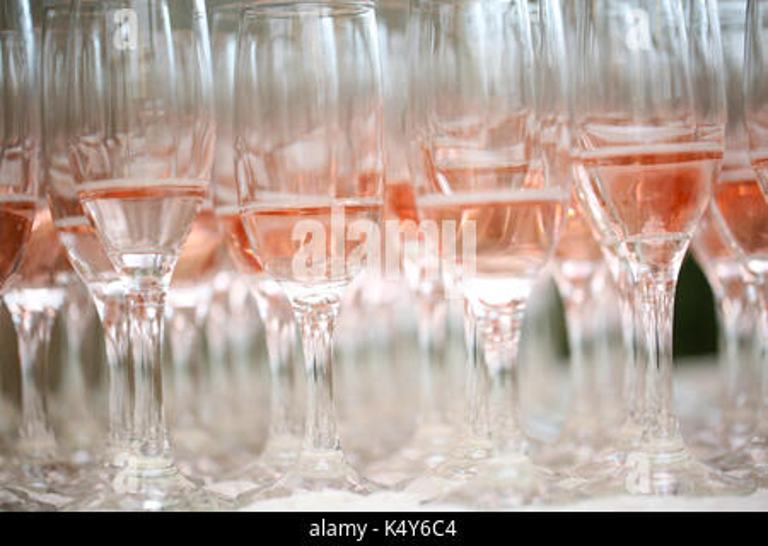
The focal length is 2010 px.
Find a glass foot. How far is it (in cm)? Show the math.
Position in the image: (663, 476)
Endpoints: (579, 475), (753, 482)
Size in the image = √((753 - 579)² + (482 - 475)²) = 174 px
Physical size ≈ 6.5 cm
Depth = focal length · physical size / size in the image = 2010 · 6.5 / 174 = 75.1 cm
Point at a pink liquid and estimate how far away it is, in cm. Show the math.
Position in the image: (309, 238)
Endpoints: (250, 239), (378, 239)
Size in the image = 378 - 250 = 128 px
Physical size ≈ 4.7 cm
Depth = focal length · physical size / size in the image = 2010 · 4.7 / 128 = 73.8 cm
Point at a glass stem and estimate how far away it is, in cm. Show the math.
Position in the image: (147, 369)
Endpoints: (145, 280), (151, 458)
Size in the image = √((151 - 145)² + (458 - 280)²) = 178 px
Physical size ≈ 6.8 cm
Depth = focal length · physical size / size in the image = 2010 · 6.8 / 178 = 76.8 cm
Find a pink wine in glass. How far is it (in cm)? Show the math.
Position in the image: (500, 227)
Endpoints: (418, 209), (553, 236)
Size in the image = √((553 - 418)² + (236 - 209)²) = 138 px
Physical size ≈ 5.0 cm
Depth = focal length · physical size / size in the image = 2010 · 5.0 / 138 = 72.8 cm
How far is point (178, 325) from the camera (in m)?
1.075
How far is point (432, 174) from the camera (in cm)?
73.6
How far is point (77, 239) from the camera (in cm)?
81.4
